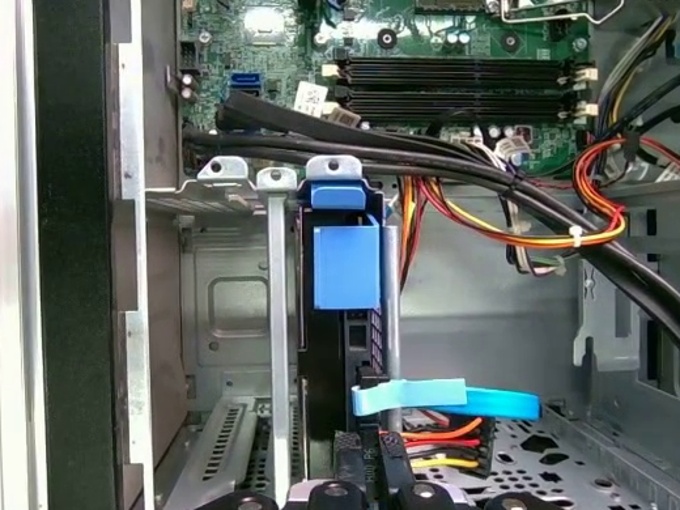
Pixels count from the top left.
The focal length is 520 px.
Query: What distance is the point at (41, 506) from the camera at? (in m) Reply in plain English.
Result: From where the picture was taken, the point at (41, 506) is about 0.315 meters away.
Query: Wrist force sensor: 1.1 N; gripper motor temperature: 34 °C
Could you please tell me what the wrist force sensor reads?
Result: The wrist force sensor reads 1.1 N.
Query: For this image, determine the depth of the motherboard at (443, 47). (in m) Reply in plain English.
Result: In this image, the depth of the motherboard at (443, 47) is roughly 0.305 meters.
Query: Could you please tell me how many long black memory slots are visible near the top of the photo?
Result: Two slots
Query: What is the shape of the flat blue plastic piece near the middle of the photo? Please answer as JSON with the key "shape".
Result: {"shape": "rectangular"}
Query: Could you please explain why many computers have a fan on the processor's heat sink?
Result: The fan moves air over the heat sink to carry heat away and keep the processor from overheating.
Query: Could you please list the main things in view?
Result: In view are a green circuit board, black and coloured cables, blue plastic parts, a light blue strap and a metal computer case.
